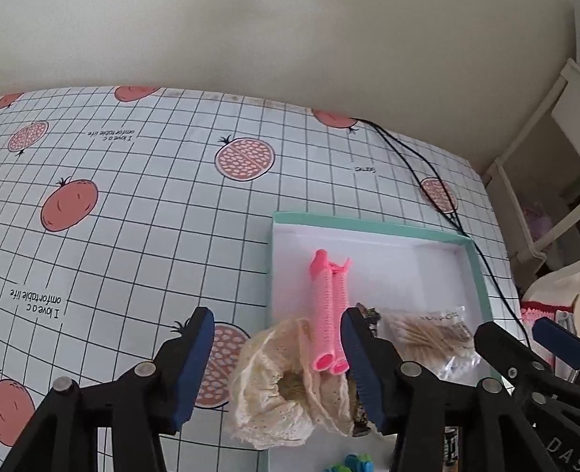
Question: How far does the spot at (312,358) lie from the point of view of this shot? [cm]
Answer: 16

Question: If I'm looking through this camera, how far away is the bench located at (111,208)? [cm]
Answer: 24

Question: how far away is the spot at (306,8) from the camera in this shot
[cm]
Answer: 31

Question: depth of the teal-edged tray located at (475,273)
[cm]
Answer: 27

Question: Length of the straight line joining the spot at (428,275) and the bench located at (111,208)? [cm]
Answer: 33

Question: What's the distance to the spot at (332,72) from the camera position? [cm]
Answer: 39

